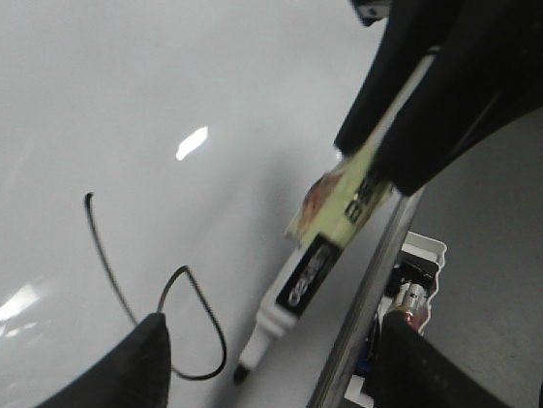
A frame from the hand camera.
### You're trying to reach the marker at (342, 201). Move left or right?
Right.

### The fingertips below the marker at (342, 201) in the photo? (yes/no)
Yes.

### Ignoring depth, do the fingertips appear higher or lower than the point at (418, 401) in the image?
Higher.

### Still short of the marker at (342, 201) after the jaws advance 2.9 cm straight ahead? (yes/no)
Yes.

